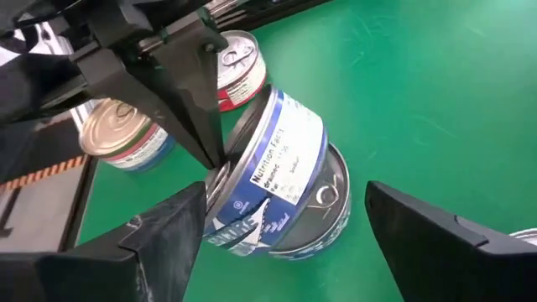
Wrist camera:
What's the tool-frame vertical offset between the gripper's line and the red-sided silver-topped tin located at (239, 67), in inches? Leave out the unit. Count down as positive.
-1.5
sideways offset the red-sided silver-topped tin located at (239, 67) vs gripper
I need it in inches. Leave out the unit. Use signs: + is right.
-1.4
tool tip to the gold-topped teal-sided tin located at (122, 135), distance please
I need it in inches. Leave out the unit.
7.6
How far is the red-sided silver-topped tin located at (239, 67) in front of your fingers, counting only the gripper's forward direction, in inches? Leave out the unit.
6.6
